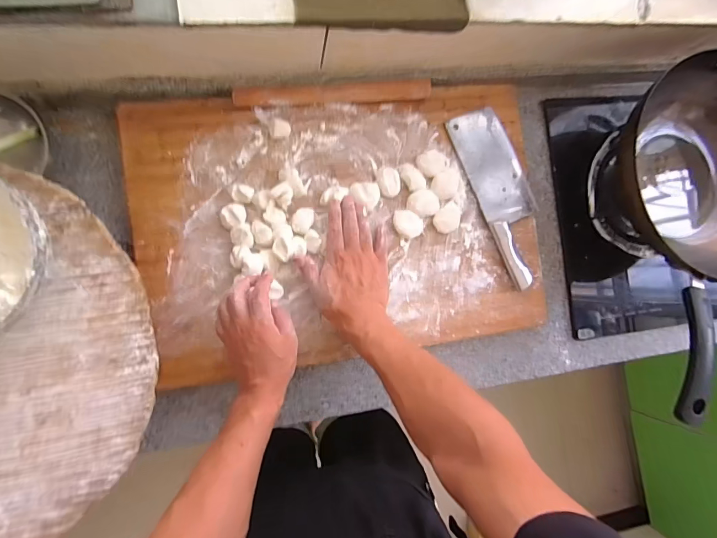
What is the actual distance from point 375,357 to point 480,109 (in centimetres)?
42.2

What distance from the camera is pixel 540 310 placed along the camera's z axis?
61.1cm

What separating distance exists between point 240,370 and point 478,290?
0.365 m

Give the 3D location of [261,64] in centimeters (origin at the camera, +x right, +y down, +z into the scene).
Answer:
(-13.3, -28.1, 53.2)

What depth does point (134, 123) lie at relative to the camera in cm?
52.0

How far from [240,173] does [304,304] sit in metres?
0.205

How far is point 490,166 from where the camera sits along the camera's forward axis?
0.606m

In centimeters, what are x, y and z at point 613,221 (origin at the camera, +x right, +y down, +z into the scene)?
(43.2, -8.1, 65.8)

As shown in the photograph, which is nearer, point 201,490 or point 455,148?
point 201,490

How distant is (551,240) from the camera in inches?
25.63

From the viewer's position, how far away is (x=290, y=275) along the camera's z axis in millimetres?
553

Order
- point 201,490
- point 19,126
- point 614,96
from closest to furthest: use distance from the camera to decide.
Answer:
point 201,490 < point 19,126 < point 614,96

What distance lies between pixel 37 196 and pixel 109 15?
0.207 m

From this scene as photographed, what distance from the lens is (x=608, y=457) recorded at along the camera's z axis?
1.546 meters

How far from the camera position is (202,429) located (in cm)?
54.9

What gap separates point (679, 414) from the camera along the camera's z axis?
0.479m

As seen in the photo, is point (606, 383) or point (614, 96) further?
point (606, 383)

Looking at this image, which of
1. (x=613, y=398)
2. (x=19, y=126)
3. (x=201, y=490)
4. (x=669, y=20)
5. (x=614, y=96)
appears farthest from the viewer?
(x=613, y=398)

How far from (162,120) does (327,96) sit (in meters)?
0.230

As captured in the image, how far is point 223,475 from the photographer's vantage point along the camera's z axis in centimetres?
39.0

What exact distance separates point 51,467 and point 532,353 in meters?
0.650

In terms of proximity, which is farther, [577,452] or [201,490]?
[577,452]

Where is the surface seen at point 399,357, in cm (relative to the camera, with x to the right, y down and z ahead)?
(4.7, 10.3, 45.2)
